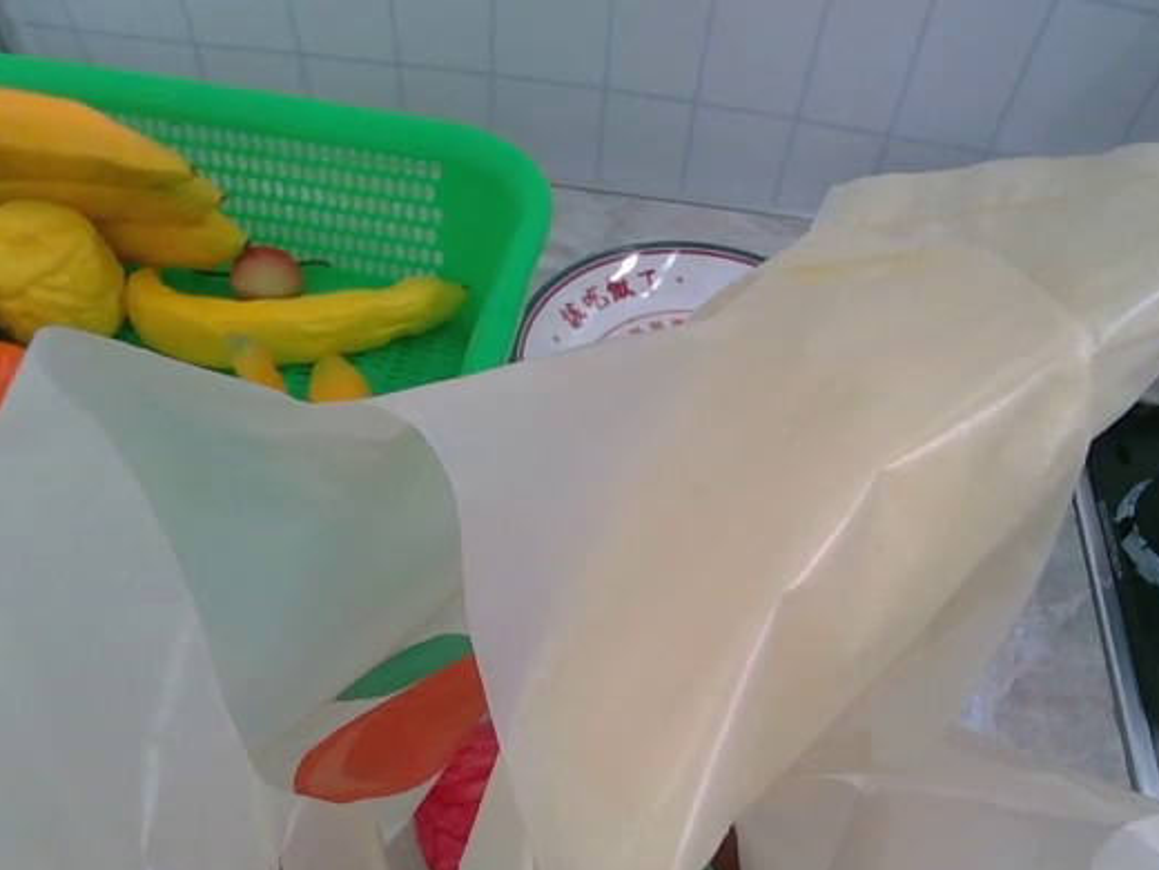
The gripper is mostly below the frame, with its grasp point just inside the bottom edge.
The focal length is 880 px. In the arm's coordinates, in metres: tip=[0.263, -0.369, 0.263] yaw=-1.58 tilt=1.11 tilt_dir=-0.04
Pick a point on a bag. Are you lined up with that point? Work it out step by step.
Bag: pixel (734, 547)
Going straight down, the gripper lands at: (613, 840)
Offset right in the picture ≈ 0.012 m
Offset up in the picture ≈ 0.025 m
Picture right, in the arm's axes = (cos(yaw), sin(yaw)) = (cos(-1.58), sin(-1.58)) = (-0.009, -1.000)
Picture up, in the arm's axes = (-sin(yaw), cos(yaw)) = (1.000, -0.009)
Move = offset right · picture right + offset up · picture up = 0.012 · (-0.009, -1.000) + 0.025 · (1.000, -0.009) = (0.025, -0.012) m
Target = tip + move = (0.263, -0.369) + (0.025, -0.012) = (0.288, -0.381) m
Length of the move = √(0.025² + (-0.012)²) = 0.028 m
Lined up (within 0.02 m)? 0.028 ≥ 0.02, so no
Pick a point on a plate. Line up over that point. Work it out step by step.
Plate: pixel (627, 291)
Going straight down, the gripper lands at: (613, 840)
Offset right in the picture ≈ 0.027 m
Offset up in the picture ≈ 0.383 m
Picture right, in the arm's axes = (cos(yaw), sin(yaw)) = (cos(-1.58), sin(-1.58)) = (-0.009, -1.000)
Picture up, in the arm's axes = (-sin(yaw), cos(yaw)) = (1.000, -0.009)
Move = offset right · picture right + offset up · picture up = 0.027 · (-0.009, -1.000) + 0.383 · (1.000, -0.009) = (0.383, -0.030) m
Target = tip + move = (0.263, -0.369) + (0.383, -0.030) = (0.646, -0.399) m
Length of the move = √(0.383² + (-0.030)²) = 0.384 m
Lined up before moving (within 0.02 m)? 0.384 ≥ 0.02, so no
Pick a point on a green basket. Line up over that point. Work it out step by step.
Green basket: pixel (384, 195)
Going straight down, the gripper lands at: (613, 840)
Offset right in the picture ≈ -0.106 m
Offset up in the picture ≈ 0.387 m
Picture right, in the arm's axes = (cos(yaw), sin(yaw)) = (cos(-1.58), sin(-1.58)) = (-0.009, -1.000)
Picture up, in the arm's axes = (-sin(yaw), cos(yaw)) = (1.000, -0.009)
Move = offset right · picture right + offset up · picture up = -0.106 · (-0.009, -1.000) + 0.387 · (1.000, -0.009) = (0.388, 0.103) m
Target = tip + move = (0.263, -0.369) + (0.388, 0.103) = (0.651, -0.266) m
Length of the move = √(0.388² + 0.103²) = 0.401 m
Lined up before moving (within 0.02 m)? 0.401 ≥ 0.02, so no
